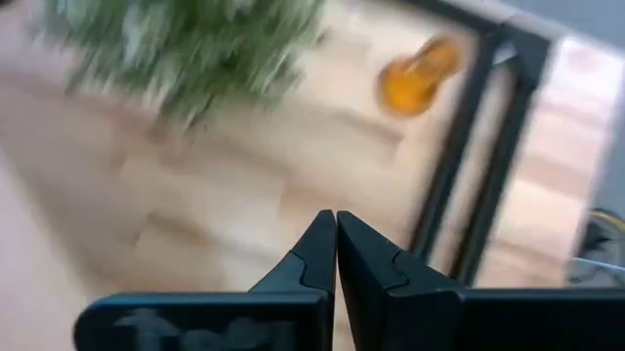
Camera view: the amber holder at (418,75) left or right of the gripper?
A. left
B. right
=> B.
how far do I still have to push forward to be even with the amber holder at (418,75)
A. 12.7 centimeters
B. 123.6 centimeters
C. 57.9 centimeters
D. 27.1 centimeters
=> D.
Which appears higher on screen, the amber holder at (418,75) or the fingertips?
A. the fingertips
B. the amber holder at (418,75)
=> B.
